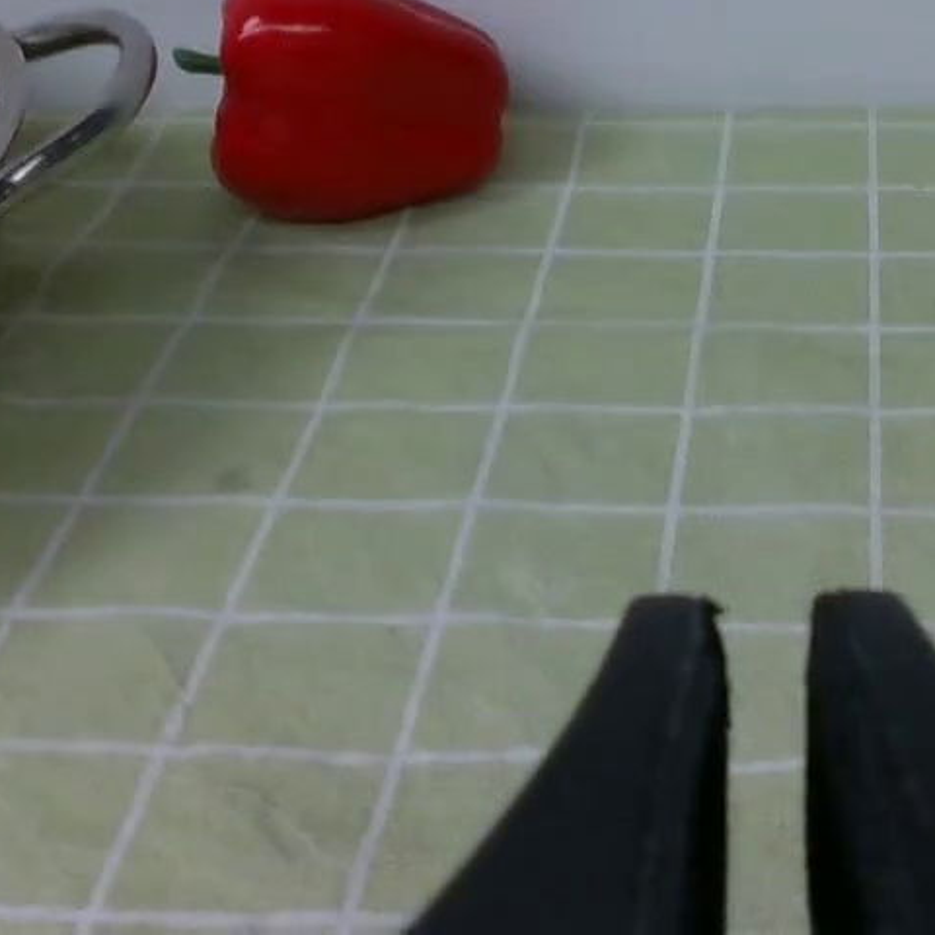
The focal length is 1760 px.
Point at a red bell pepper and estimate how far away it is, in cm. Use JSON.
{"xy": [365, 80], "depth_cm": 48.9}
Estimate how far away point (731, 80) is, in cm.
57.1
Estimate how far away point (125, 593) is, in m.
0.358
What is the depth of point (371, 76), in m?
0.490
